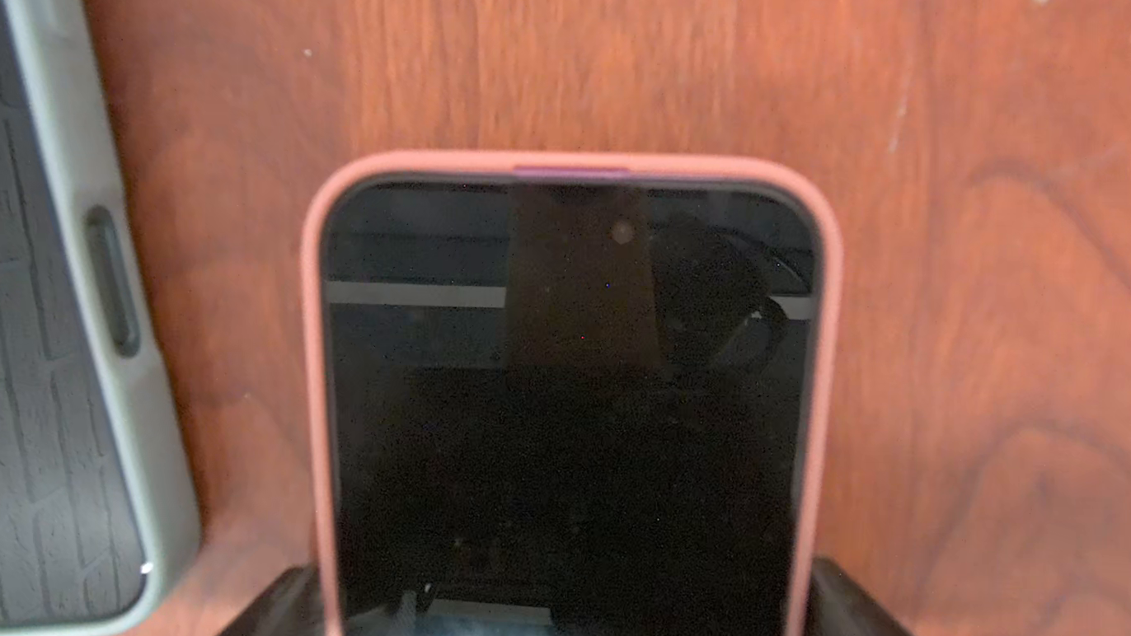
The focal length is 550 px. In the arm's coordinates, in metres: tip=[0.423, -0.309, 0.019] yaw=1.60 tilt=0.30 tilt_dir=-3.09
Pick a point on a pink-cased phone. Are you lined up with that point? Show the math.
Pink-cased phone: pixel (456, 165)
Spot straight below the gripper: (564, 578)
Error right in the image ~ -0.014 m
Error up in the image ~ 0.065 m
Image right, in the arm's axes = (cos(yaw), sin(yaw)) = (cos(1.60), sin(1.60)) = (-0.029, 1.000)
Image up, in the arm's axes = (-sin(yaw), cos(yaw)) = (-1.000, -0.029)
Move = error right * image right + error up * image up = -0.014 * (-0.029, 1.000) + 0.065 * (-1.000, -0.029) = (-0.065, -0.016) m
Goal = tip + move = (0.423, -0.309) + (-0.065, -0.016) = (0.358, -0.325) m
Length of the move = sqrt((-0.065)**2 + (-0.016)**2) = 0.067 m
Lined up (within 0.02 m)? 0.067 >= 0.02, so no
